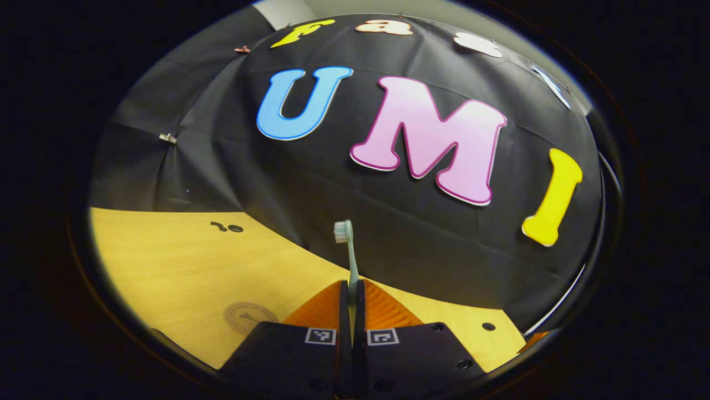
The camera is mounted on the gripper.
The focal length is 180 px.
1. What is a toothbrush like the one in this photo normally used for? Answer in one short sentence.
It is normally used for cleaning teeth.
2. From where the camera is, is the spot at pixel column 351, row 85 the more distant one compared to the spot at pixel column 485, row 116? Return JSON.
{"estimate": true}
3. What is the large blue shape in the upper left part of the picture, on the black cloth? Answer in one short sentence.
It is a blue cut-out of the letter U.
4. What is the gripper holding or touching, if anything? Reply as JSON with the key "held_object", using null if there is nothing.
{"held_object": "toothbrush"}
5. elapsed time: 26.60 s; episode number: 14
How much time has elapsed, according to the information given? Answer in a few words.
26.60 s
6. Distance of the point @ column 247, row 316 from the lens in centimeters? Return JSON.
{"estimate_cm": 19.9}
